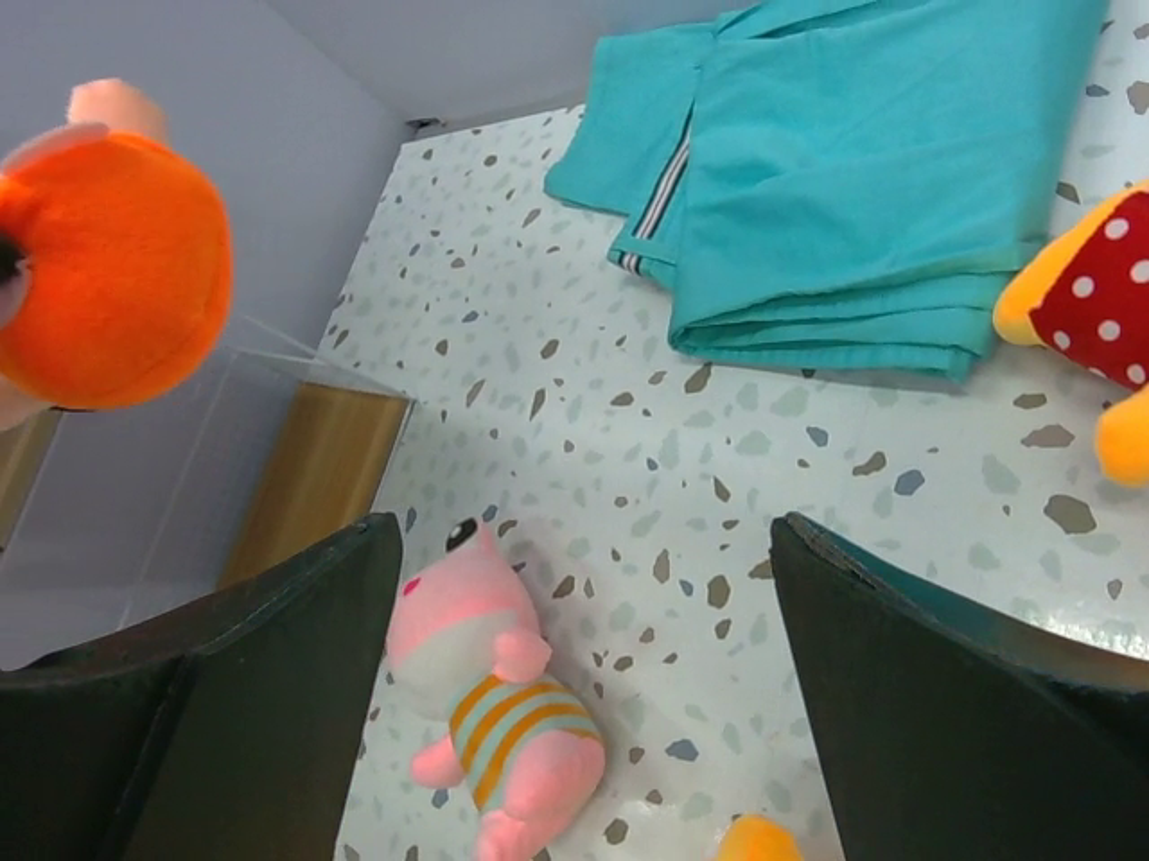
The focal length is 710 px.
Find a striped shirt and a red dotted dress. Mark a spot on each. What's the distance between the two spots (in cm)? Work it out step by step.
Striped shirt: pixel (496, 716), depth ≈ 38.5 cm
Red dotted dress: pixel (1090, 318), depth ≈ 28.3 cm
Gap in the image plane ≈ 32.4 cm
Depth gap = 38.5 - 28.3 = 10.2 cm
Distance = √(gap in the image plane² + depth gap²) = √(32.4² + 10.2²) = 34.0 cm
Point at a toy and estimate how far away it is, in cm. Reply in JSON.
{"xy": [114, 225], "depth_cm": 21.1}
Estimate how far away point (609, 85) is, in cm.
59.3
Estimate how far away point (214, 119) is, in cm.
69.0
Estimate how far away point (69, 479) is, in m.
0.622
